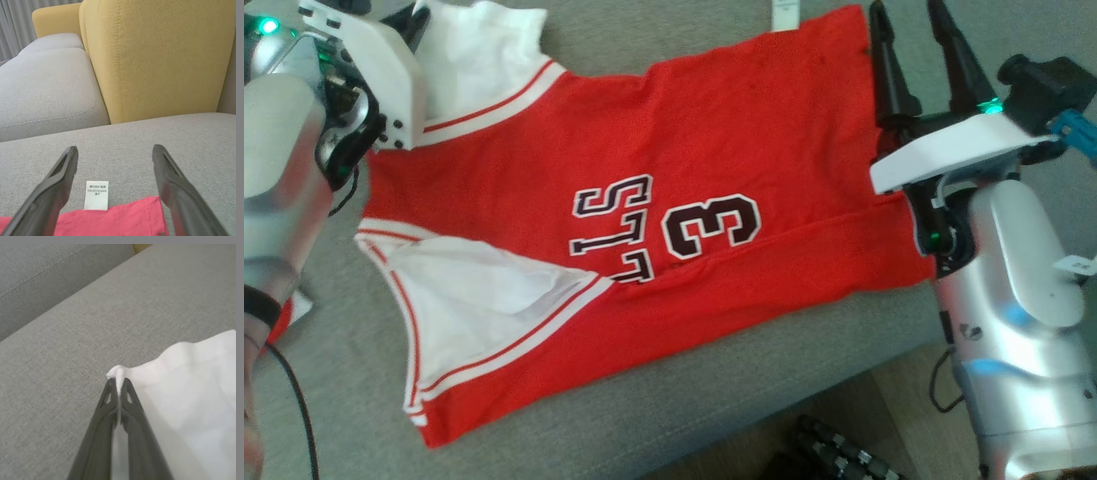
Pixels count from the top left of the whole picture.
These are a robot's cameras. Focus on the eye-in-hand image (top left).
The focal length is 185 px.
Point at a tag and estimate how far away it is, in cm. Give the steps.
Pixel: (96, 194)
Endpoints: (85, 195), (108, 195)
Size in pixels = 108 − 85 = 23 px
True size ≈ 2.8 cm
Distance = focal length × true size ÷ size in pixels = 185 × 2.8 ÷ 23 = 22.5 cm
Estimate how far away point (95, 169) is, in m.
0.263
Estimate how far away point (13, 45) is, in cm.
312.4
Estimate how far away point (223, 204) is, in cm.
20.4
